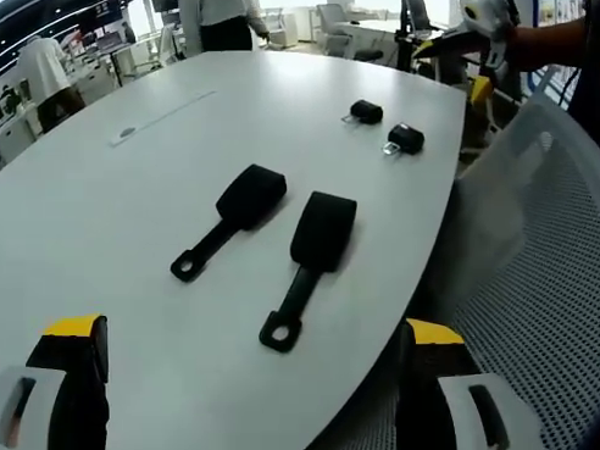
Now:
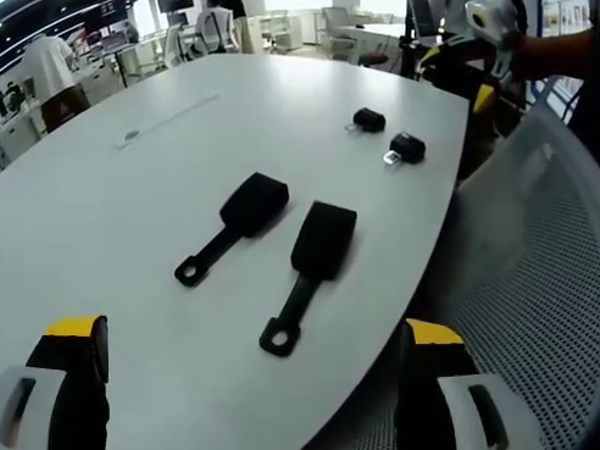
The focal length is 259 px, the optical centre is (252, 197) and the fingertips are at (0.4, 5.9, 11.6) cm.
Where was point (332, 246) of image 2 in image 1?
[332, 237]
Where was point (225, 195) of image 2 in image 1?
[221, 189]
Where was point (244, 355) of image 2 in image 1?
[243, 351]
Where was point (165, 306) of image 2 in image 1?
[161, 302]
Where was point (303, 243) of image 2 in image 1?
[302, 234]
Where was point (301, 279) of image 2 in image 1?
[302, 272]
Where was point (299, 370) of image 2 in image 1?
[300, 366]
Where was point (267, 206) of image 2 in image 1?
[265, 198]
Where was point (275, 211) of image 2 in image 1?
[272, 203]
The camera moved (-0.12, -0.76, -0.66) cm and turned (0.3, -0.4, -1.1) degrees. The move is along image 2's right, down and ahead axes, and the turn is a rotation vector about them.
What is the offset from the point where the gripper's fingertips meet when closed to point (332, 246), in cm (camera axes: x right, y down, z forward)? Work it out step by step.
Match in image 1: (332, 237)
Lens distortion: small
With the camera's turn undone = (332, 237) rotated by (-0.3, 0.4, 1.1) degrees = (333, 240)
Disparity in y = 240 - 246 = -6 px, too small to triangulate
Depth: about 23.0 cm
Right of the camera: about 7.3 cm
Down from the camera: about 4.5 cm
From the fingertips = (right, down, depth) - fingertips = (7.3, 4.5, 23.0) - (0.4, 5.9, 11.6) = (6.9, -1.4, 11.4) cm
If I closed now, would that point be between the fingertips? no
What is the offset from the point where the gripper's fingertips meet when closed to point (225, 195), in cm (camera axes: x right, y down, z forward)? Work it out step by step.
Match in image 1: (221, 189)
Lens distortion: small
With the camera's turn undone = (221, 189) rotated by (-0.3, 0.4, 1.1) degrees = (223, 190)
Disparity in y = 190 - 195 = -5 px, too small to triangulate
Depth: about 34.5 cm
Right of the camera = (x - centre x) * depth / focal length = (225 - 252) * 34.5 / 259 = -3.6 cm
Down from the camera = (y - centre y) * depth / focal length = (195 - 197) * 34.5 / 259 = -0.3 cm
From the fingertips = (right, down, depth) - fingertips = (-3.6, -0.3, 34.5) - (0.4, 5.9, 11.6) = (-4.0, -6.2, 22.9) cm
If I closed now, would that point be between the fingertips? no
